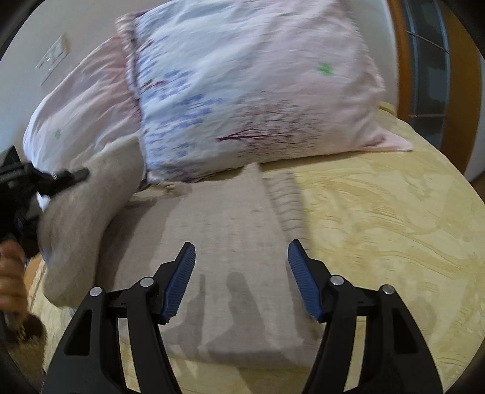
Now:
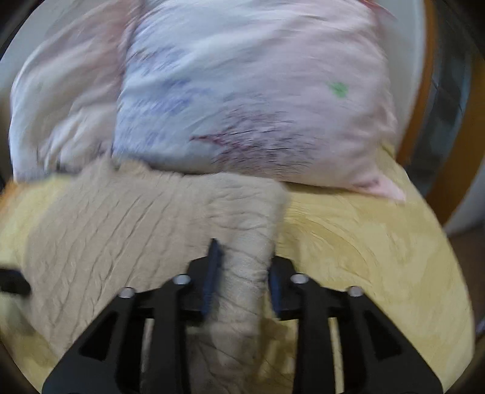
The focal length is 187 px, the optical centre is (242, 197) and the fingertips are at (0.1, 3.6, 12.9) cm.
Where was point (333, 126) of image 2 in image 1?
[330, 100]
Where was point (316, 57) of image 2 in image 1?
[299, 48]
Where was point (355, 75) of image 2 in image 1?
[335, 53]
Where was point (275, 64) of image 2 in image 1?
[269, 63]
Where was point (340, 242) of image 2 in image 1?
[363, 192]
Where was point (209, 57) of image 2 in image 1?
[214, 72]
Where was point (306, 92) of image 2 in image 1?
[300, 79]
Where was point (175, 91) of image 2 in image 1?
[193, 106]
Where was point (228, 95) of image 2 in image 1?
[238, 98]
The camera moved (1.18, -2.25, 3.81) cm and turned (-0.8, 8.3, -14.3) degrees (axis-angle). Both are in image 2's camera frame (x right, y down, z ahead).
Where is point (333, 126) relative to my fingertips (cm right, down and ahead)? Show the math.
Match in image 1: (330, 100)
Lens distortion: too large to triangulate
Depth ≈ 17.6 cm
Right of the camera ≈ 10.0 cm
Down from the camera ≈ -7.7 cm
Offset = (right, down, depth) − fingertips = (10.0, -7.7, 17.6) − (0.1, 3.6, 12.9) = (9.9, -11.3, 4.7) cm
Is that point where the fingertips would close? no
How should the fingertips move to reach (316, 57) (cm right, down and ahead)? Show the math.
Match in image 1: (299, 48)
Lens distortion: too large to triangulate
Depth ≈ 15.1 cm
Right of the camera ≈ 8.3 cm
Down from the camera ≈ -15.5 cm
Offset = (right, down, depth) − fingertips = (8.3, -15.5, 15.1) − (0.1, 3.6, 12.9) = (8.2, -19.1, 2.2) cm
Is that point where the fingertips would close? no
